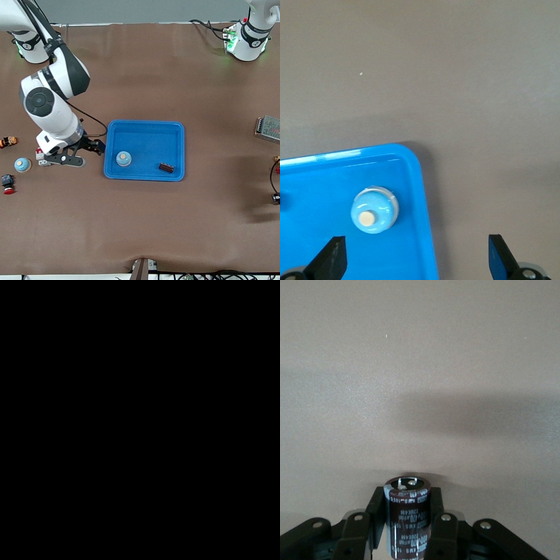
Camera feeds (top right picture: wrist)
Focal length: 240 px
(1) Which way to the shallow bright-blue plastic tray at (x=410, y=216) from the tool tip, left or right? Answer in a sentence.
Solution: For the shallow bright-blue plastic tray at (x=410, y=216), it's left.
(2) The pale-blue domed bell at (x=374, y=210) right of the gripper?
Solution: No.
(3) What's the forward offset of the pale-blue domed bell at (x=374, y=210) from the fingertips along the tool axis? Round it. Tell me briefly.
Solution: 6 inches from the fingertips.
